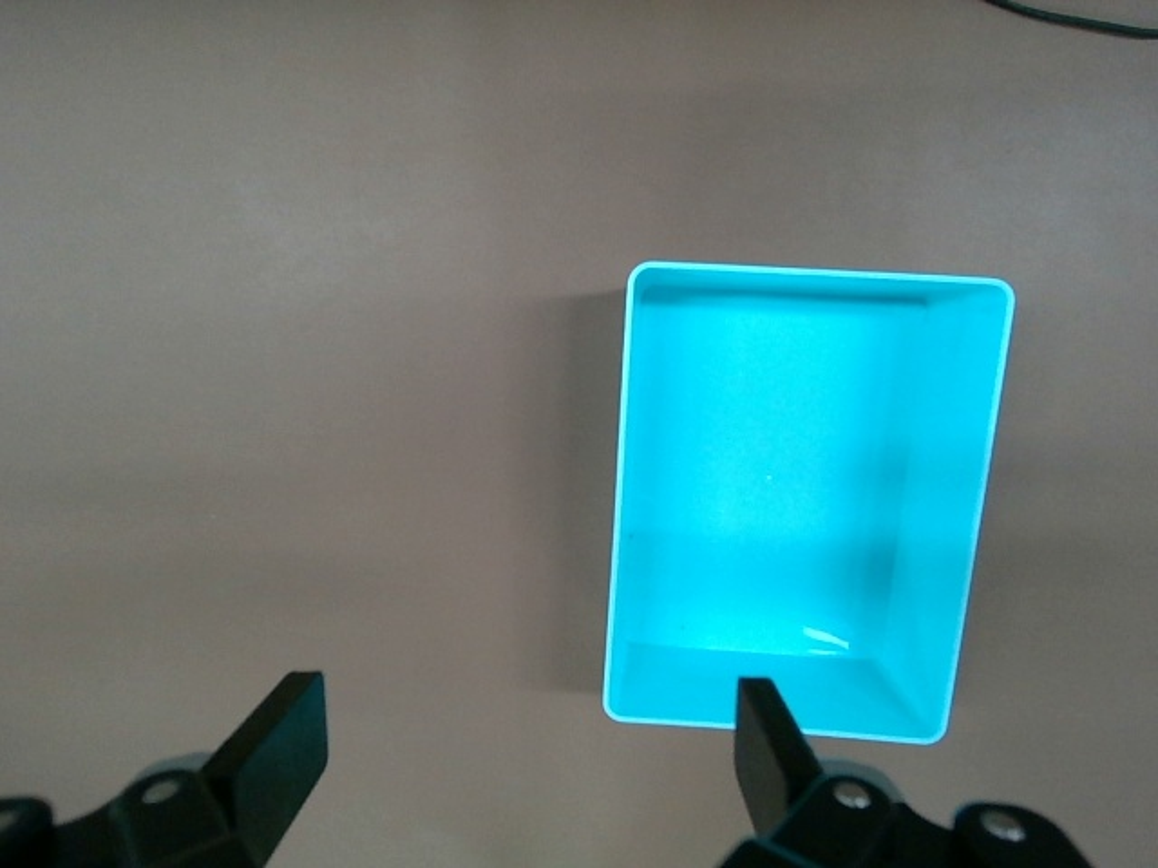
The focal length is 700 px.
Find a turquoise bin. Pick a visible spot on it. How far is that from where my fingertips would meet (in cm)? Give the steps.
Where the fingertips would meet: at (537, 691), depth ≈ 16.4 cm
Turquoise bin: at (809, 411), depth ≈ 54.5 cm
Forward = object depth − fingertip depth = 54.5 − 16.4 = 38.1 cm
Right of the fingertips ≈ 18.7 cm
Down from the fingertips ≈ -8.0 cm
Straight-line distance = √(forward² + right² + down²) = √(38.1² + 18.7² + (-8.0)²) = 43.2 cm
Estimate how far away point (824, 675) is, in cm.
55.4
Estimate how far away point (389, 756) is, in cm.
62.4
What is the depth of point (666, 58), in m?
0.508
